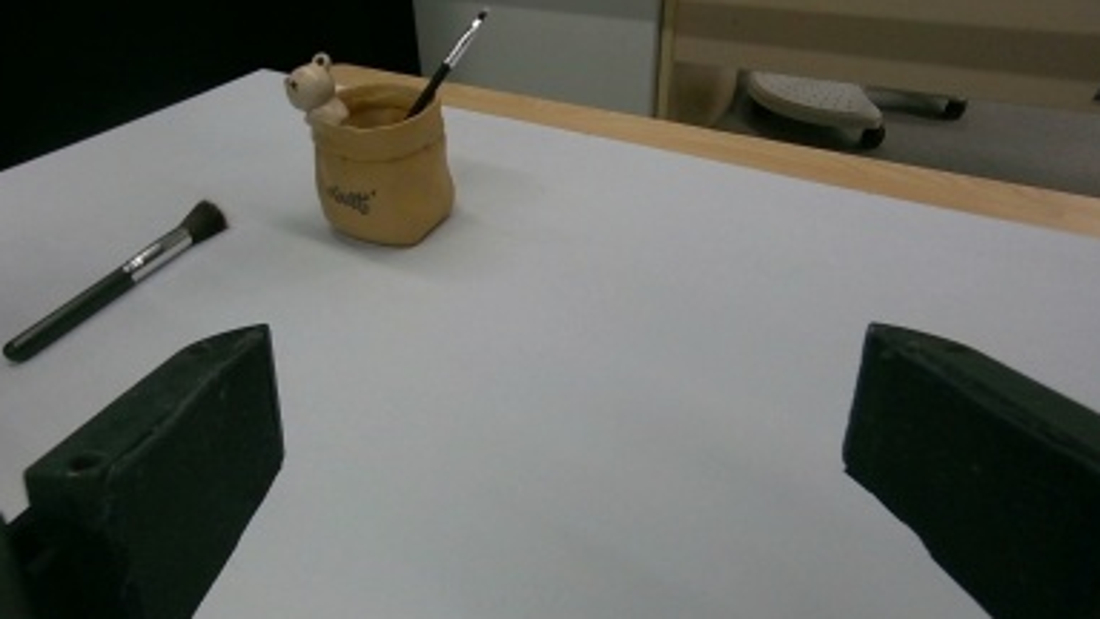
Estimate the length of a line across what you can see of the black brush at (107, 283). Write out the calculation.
Physical span: about 14.3 cm
Edges: (4, 353), (218, 210)
Span in the image = sqrt((218 - 4)^2 + (353 - 210)^2) = 257 px
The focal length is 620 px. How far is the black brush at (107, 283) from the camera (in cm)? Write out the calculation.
Depth = focal length * physical span / span in the image = 620 * 14.3 / 257 = 34.5 cm
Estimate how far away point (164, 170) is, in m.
0.498
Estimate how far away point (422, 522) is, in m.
0.232
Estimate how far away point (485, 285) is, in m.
0.345
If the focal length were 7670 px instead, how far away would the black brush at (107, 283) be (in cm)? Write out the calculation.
Depth = focal length * physical span / span in the image = 7670 * 14.3 / 257 = 426.8 cm
